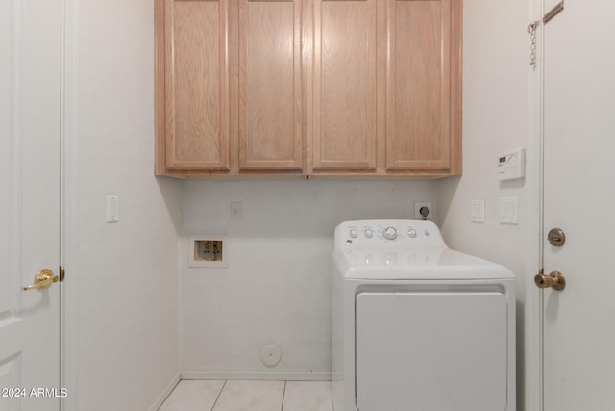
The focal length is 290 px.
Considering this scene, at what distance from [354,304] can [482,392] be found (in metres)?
0.56

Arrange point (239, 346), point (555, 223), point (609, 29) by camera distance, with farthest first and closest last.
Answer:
point (239, 346), point (555, 223), point (609, 29)

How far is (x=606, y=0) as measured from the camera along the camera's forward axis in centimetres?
81

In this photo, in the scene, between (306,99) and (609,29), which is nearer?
(609,29)

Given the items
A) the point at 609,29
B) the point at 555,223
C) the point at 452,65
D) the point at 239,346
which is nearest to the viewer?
the point at 609,29

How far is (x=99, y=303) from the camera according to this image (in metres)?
1.17

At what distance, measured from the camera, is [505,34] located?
123 cm

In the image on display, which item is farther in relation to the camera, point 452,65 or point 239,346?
point 239,346

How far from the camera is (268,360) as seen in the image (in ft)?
6.10

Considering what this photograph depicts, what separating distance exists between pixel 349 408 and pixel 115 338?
1.02 metres

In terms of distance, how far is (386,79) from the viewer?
1.56 m

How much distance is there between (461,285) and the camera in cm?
105

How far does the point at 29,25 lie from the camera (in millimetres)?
877

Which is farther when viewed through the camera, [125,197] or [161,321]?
[161,321]

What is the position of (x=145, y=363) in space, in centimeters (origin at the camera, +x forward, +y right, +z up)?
(149, -84, -81)

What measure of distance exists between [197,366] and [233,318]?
1.26ft

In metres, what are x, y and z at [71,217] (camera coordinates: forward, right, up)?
(1.03, -0.84, -0.04)

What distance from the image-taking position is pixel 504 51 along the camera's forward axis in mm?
1230

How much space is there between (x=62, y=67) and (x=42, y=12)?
0.16 meters

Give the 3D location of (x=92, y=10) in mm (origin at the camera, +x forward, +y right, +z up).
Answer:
(1125, -839, 762)

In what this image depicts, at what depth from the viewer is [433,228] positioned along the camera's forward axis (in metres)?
1.67

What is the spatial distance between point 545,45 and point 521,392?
1.31m

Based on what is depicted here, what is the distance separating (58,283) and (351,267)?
103cm
